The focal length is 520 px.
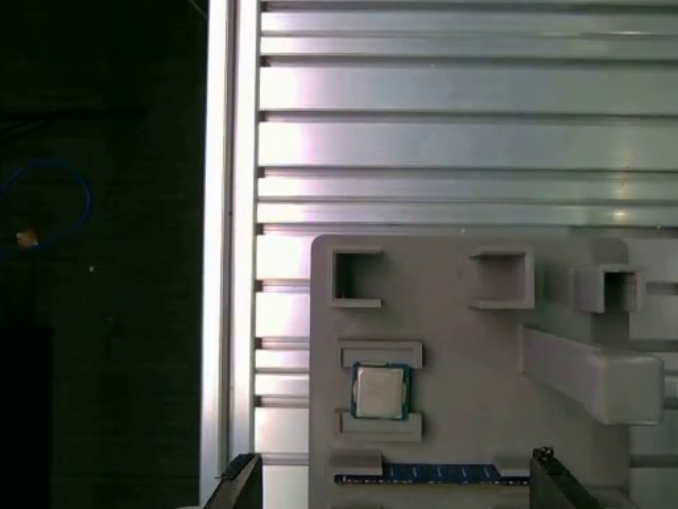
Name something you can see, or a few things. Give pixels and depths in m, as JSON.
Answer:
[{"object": "cpu", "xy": [379, 392], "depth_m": 0.341}, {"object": "slatted metal table", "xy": [471, 95], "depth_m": 0.367}, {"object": "grey-purple fixture", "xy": [471, 373], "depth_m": 0.351}, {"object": "blue memory stick", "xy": [431, 472], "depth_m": 0.337}]

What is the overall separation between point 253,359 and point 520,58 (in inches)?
11.21

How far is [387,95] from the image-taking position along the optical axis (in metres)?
0.370

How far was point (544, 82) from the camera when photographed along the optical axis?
0.364m

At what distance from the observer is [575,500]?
0.343 ft

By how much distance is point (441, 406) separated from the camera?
0.351m

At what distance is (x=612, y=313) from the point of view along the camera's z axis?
34.9cm

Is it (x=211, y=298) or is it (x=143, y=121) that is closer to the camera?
(x=211, y=298)

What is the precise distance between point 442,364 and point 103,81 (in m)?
1.219

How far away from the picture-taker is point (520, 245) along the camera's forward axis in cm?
31.7

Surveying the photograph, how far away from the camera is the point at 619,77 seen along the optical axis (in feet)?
1.185

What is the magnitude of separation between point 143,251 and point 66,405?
39.9cm

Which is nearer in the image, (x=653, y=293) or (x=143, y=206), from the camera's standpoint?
(x=653, y=293)

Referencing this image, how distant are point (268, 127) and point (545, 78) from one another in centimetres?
20.0

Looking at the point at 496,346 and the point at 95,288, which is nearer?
the point at 496,346

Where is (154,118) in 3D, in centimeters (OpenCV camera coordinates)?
(-43.6, -32.4, 126.0)

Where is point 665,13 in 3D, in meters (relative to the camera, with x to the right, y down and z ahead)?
(0.235, -0.173, 0.361)

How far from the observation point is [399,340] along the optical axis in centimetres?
35.4
